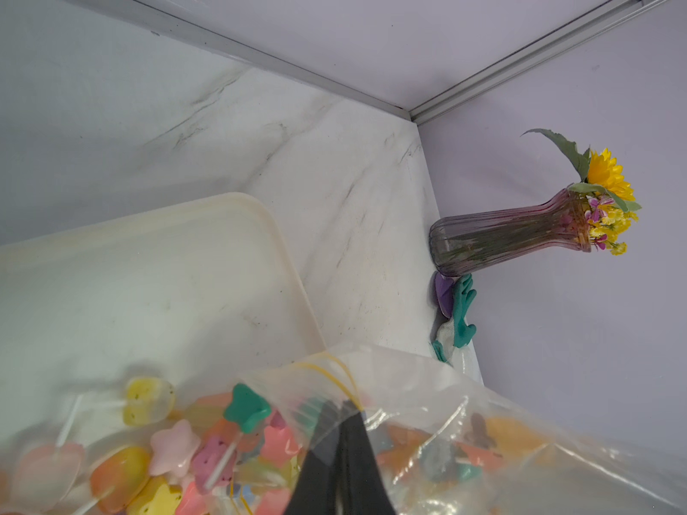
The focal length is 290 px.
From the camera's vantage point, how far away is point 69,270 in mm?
134

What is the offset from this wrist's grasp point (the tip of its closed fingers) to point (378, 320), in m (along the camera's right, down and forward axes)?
(0.041, 0.021, 0.249)

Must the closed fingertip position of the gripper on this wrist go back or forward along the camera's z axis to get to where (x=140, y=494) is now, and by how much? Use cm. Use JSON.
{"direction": "forward", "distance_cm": 3.5}

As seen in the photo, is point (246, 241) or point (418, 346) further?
point (418, 346)

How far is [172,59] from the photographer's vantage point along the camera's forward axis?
0.198m

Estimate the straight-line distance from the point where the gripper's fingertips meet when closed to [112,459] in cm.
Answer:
11.4

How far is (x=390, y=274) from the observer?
0.388m

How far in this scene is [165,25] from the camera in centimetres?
21.3

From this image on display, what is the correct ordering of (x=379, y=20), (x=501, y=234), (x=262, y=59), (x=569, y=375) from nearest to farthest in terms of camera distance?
(x=262, y=59)
(x=379, y=20)
(x=501, y=234)
(x=569, y=375)

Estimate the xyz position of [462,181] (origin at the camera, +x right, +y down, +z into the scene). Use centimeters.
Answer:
(25.1, -15.0, 61.0)

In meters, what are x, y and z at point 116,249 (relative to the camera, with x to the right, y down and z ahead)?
(-0.118, -0.004, 0.150)

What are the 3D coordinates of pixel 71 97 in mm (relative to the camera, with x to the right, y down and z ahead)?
(-143, -79, 151)

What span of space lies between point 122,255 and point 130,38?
0.433 feet

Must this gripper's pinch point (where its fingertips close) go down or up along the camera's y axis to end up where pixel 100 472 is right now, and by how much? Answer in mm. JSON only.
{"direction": "down", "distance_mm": 37}

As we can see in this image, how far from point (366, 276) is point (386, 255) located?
6.1 cm

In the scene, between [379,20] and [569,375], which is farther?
[569,375]

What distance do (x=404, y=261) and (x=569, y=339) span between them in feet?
1.361

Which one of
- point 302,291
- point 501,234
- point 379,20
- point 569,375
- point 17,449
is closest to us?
point 17,449

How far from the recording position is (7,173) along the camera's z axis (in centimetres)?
12.7

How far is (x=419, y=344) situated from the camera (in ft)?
1.365

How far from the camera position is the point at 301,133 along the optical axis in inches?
11.58

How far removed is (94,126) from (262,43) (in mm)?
196

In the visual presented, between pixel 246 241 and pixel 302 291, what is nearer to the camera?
pixel 246 241

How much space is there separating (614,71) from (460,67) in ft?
0.769

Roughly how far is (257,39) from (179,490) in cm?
33.7

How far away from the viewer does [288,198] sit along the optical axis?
263 millimetres

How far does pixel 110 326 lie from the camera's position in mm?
141
